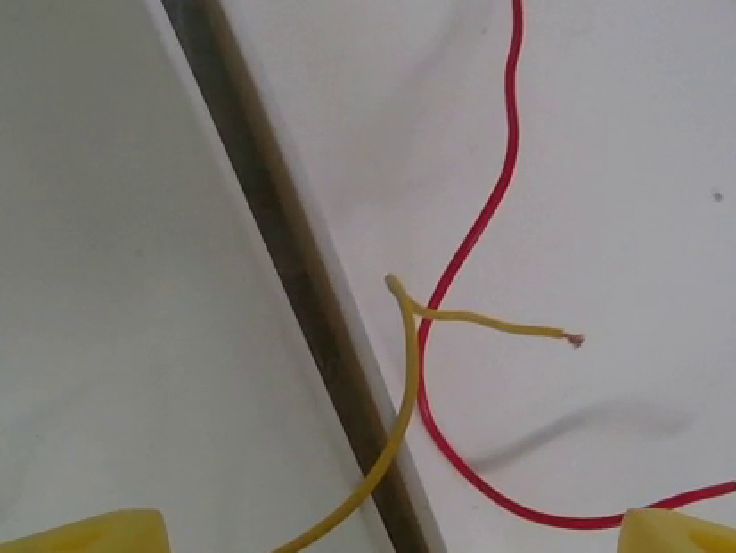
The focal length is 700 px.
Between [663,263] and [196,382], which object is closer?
[196,382]

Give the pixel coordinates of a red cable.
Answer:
(490, 214)

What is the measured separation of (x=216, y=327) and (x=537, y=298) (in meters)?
0.082

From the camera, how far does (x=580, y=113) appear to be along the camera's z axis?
0.193 meters

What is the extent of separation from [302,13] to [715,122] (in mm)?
121

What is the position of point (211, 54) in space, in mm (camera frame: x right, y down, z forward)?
(-41, -58, 184)

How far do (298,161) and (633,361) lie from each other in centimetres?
10.3

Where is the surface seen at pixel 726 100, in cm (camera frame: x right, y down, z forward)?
(10.4, -5.1, 20.0)

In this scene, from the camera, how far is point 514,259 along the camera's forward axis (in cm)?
18.4

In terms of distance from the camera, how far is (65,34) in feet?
0.563

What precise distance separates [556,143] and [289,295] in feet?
0.274

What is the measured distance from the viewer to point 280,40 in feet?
0.593

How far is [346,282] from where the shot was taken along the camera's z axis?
0.173m

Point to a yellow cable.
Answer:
[401, 412]

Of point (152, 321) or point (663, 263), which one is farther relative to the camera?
point (663, 263)

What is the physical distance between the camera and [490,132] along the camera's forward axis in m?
0.188

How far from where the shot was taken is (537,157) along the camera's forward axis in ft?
0.620

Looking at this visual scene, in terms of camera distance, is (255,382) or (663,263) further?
(663,263)

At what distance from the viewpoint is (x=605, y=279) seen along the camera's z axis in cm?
18.7
